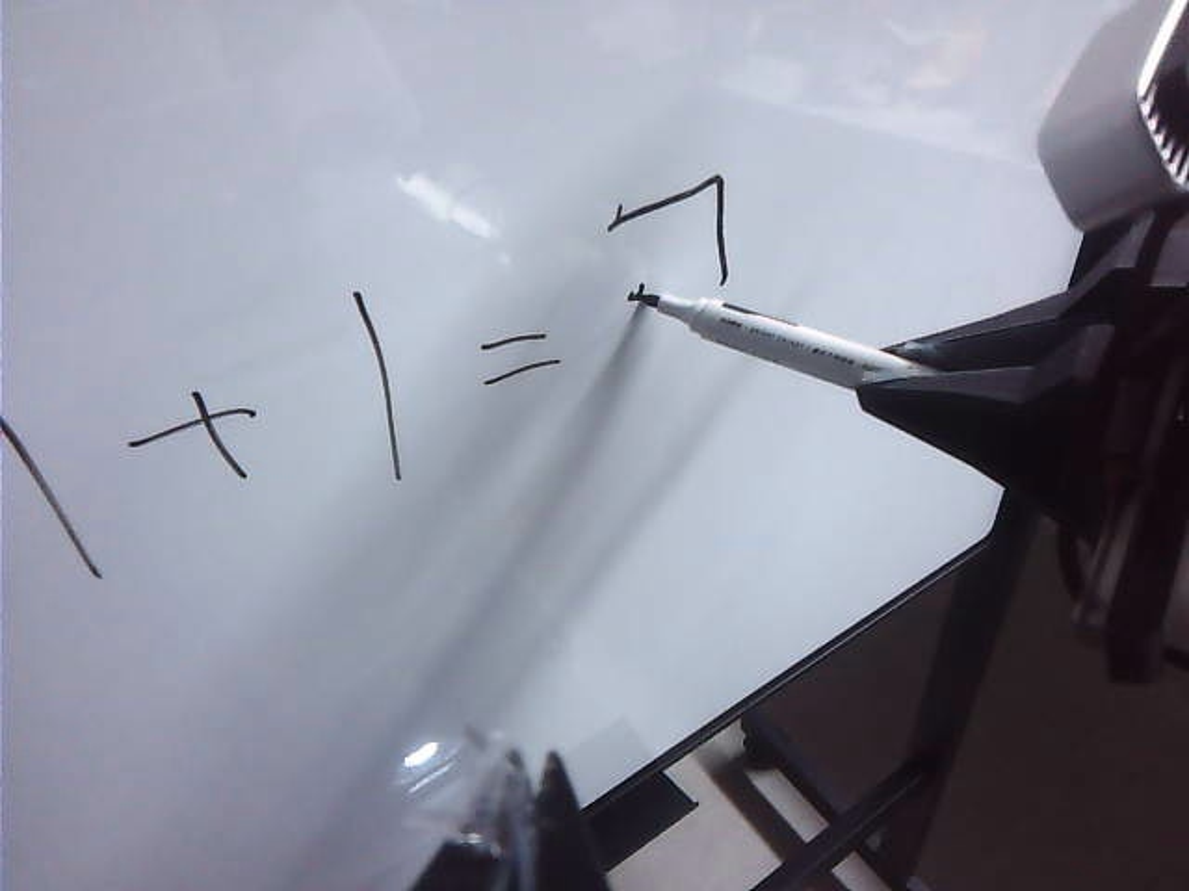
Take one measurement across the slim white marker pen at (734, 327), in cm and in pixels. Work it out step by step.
Actual size ~ 10.0 cm
Opposite edges: (631, 294), (893, 378)
Apparent size = sqrt((893 - 631)**2 + (378 - 294)**2) = 275 px
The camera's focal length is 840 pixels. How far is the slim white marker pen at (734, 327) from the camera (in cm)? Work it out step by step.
Distance from the camera = focal length * actual size / apparent size = 840 * 10.0 / 275 = 30.5 cm
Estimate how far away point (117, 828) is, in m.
0.295
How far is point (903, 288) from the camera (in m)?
0.414
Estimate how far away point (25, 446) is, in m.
0.219
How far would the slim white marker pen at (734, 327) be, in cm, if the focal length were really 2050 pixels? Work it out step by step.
Distance from the camera = focal length * actual size / apparent size = 2050 * 10.0 / 275 = 74.5 cm
